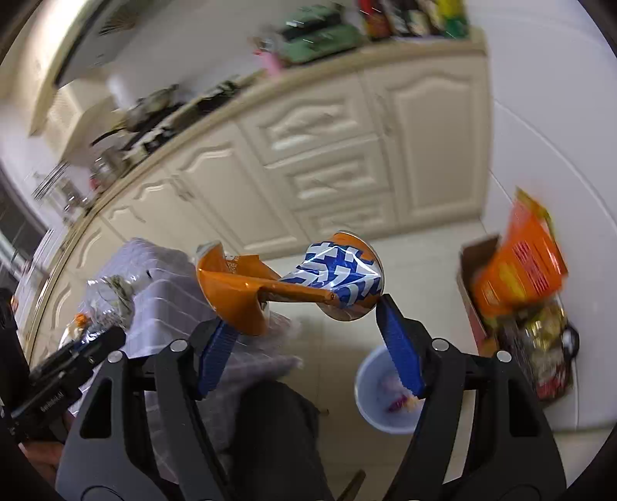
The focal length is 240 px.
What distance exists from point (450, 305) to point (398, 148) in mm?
603

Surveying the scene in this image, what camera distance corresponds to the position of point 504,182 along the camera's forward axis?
1.980 feet

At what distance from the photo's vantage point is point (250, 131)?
69.8cm

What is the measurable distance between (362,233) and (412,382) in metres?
0.995

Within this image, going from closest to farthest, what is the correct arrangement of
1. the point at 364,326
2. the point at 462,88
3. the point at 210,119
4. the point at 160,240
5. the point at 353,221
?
the point at 462,88
the point at 210,119
the point at 364,326
the point at 353,221
the point at 160,240

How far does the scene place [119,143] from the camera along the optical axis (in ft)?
4.123

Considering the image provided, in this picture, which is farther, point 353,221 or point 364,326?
point 353,221

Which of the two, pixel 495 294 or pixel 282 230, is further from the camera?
pixel 282 230

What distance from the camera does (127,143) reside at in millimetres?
874

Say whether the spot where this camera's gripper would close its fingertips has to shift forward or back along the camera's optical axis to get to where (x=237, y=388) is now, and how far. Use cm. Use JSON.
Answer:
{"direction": "forward", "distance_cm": 17.6}

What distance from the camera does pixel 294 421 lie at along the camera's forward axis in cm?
30.2

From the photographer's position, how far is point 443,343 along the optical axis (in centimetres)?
7.2

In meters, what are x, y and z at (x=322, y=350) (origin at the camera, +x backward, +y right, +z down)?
(-0.849, 0.048, 0.435)

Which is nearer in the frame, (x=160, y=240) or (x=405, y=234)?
(x=405, y=234)

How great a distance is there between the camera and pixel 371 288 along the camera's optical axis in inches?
4.24

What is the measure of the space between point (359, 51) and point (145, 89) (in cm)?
131.6

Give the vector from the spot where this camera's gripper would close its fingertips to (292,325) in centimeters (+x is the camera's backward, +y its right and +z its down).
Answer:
(-40.0, -4.3, 16.7)

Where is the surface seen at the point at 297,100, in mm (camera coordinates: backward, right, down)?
(-613, -38, -402)

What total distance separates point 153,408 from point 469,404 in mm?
855

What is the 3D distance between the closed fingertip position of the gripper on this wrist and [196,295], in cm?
30.5

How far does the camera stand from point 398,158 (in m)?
0.732

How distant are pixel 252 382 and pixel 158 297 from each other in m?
0.206

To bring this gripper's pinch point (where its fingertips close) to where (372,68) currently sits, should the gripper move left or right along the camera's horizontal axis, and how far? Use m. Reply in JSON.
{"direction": "right", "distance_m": 0.169}

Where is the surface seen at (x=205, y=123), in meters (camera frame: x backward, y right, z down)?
(-0.676, -0.352, -0.382)

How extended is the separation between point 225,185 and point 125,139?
1199mm

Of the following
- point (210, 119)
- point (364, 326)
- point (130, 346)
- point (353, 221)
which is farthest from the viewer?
point (353, 221)

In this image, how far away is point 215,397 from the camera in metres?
0.256
